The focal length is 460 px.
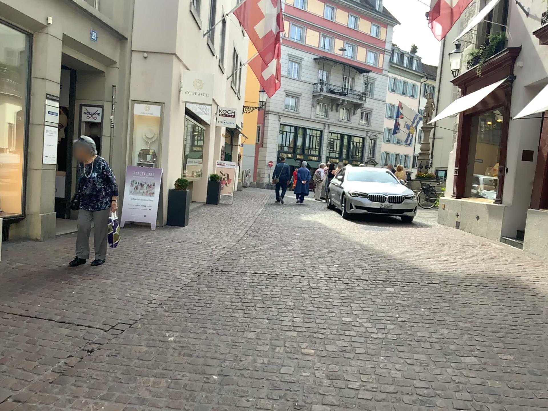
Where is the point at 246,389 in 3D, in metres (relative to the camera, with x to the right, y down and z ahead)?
(-0.14, 1.06, 2.63)

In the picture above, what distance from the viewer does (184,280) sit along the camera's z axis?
197 inches

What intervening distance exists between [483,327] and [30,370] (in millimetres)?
3369

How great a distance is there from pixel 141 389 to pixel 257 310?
1597 mm

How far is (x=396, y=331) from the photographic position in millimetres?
3615

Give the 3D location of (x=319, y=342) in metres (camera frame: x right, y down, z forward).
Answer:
(0.37, 1.01, 3.37)

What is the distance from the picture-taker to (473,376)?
2.87 meters

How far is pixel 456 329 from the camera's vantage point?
12.1 feet

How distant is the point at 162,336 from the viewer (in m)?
3.41

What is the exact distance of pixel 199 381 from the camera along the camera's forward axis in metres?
2.73

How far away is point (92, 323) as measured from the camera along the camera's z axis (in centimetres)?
361

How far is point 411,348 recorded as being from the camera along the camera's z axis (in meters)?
3.28

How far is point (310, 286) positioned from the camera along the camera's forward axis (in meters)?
4.91

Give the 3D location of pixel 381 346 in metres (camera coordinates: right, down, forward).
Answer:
(0.81, 1.03, 3.31)
